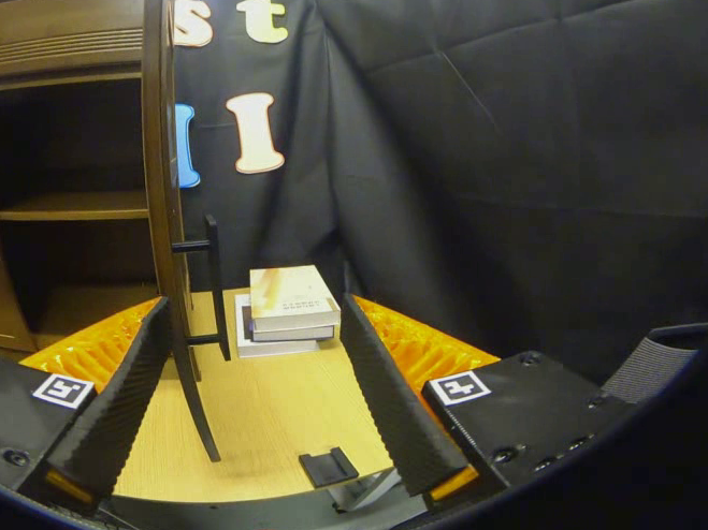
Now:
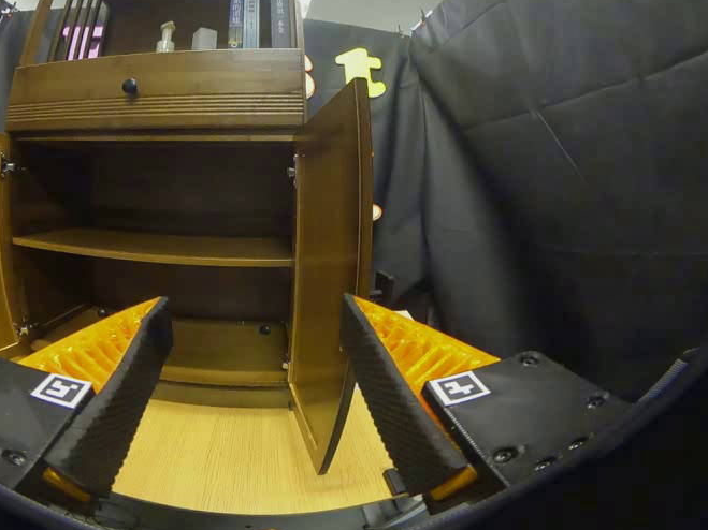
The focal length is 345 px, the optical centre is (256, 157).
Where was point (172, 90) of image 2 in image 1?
[27, 35]
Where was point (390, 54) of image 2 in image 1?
[295, 1]
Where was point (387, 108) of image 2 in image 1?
[289, 54]
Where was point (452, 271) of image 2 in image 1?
[363, 221]
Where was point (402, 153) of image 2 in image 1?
[304, 102]
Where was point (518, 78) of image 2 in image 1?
[423, 19]
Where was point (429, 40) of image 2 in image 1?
out of view
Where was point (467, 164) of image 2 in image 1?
[371, 110]
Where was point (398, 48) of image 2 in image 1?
out of view
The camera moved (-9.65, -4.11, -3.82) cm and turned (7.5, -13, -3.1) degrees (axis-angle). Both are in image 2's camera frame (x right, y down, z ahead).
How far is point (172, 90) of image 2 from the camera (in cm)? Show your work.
In image 1: (27, 35)
Lens distortion: too large to triangulate
Depth by eye ≈ 53.9 cm
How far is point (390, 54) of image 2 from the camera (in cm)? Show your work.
In image 1: (295, 1)
Lens distortion: too large to triangulate
Depth by eye ≈ 148.0 cm
